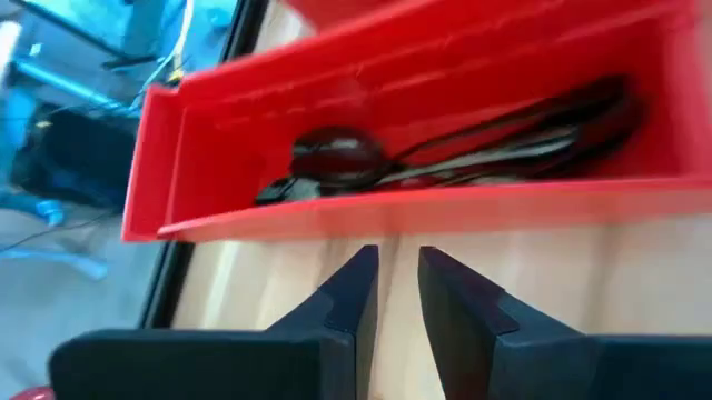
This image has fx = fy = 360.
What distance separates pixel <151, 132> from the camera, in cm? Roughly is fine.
Depth: 23 centimetres.

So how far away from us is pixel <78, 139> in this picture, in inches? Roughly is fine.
The camera is 72 inches from pixel <78, 139>.

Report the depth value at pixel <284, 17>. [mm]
Close to 346 millimetres.

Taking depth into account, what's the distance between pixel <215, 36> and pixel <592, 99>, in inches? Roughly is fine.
87 inches

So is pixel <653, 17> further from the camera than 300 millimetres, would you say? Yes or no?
No

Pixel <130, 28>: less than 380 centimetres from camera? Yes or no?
Yes

